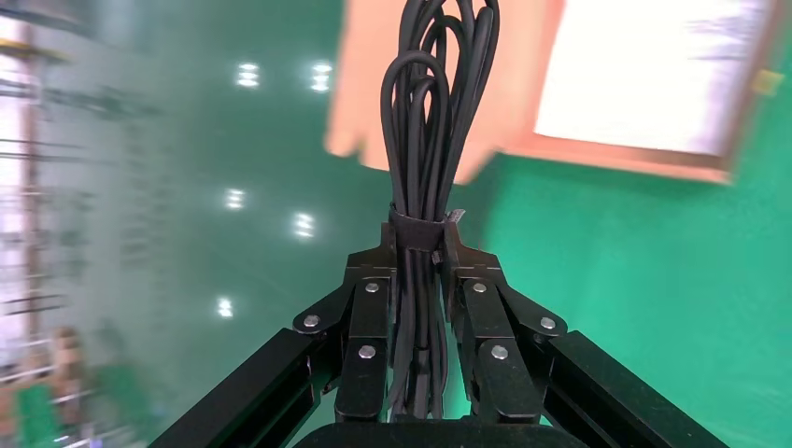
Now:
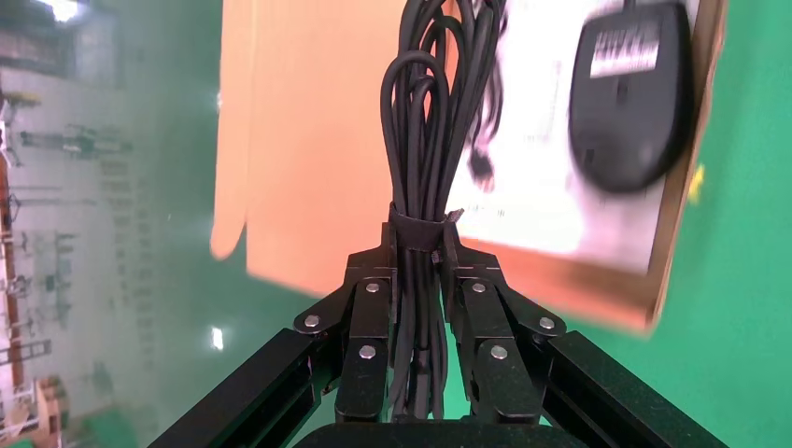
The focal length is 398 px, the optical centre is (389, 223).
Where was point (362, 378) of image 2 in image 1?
on the gripper
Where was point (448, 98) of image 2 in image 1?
on the gripper
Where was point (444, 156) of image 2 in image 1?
on the gripper
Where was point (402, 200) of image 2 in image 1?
on the gripper
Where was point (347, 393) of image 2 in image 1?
on the gripper
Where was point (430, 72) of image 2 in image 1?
on the gripper
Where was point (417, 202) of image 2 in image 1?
on the gripper
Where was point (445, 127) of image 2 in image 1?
on the gripper
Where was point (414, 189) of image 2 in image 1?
on the gripper
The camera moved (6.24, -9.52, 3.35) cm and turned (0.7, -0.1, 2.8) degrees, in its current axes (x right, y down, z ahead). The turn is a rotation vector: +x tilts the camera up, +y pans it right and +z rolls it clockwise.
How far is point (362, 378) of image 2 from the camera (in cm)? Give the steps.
Match in image 1: it moves with the camera, so can't triangulate
Depth ≈ 8.4 cm
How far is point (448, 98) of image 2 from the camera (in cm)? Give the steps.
Match in image 1: it moves with the camera, so can't triangulate
Depth ≈ 14.6 cm
